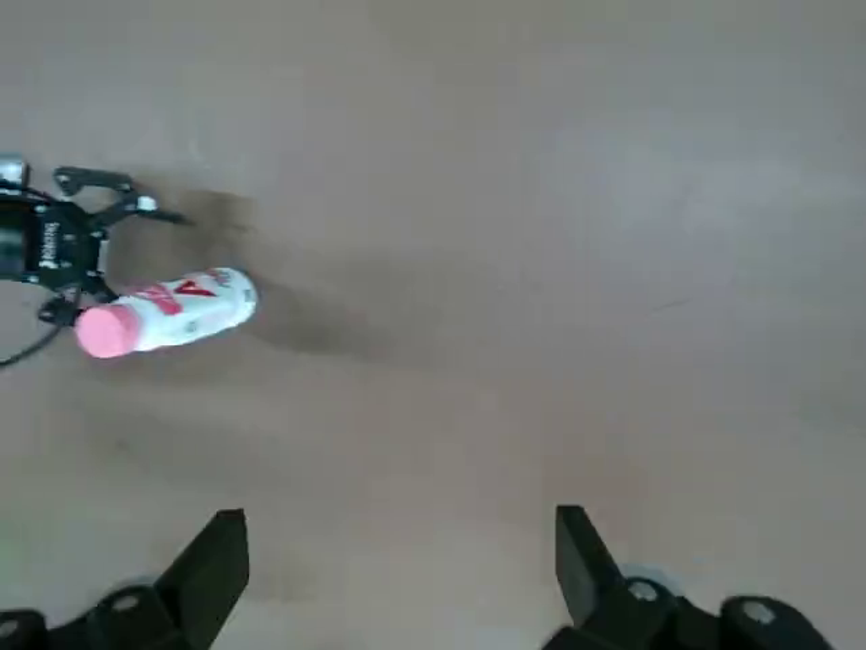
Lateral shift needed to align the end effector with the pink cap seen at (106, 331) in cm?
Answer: left by 23.0
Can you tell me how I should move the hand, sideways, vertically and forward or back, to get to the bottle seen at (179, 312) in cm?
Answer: left by 20.3, up by 3.5, forward by 28.0
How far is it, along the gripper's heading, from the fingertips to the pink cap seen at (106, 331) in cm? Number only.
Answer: 22.5
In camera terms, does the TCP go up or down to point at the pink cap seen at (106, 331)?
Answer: up
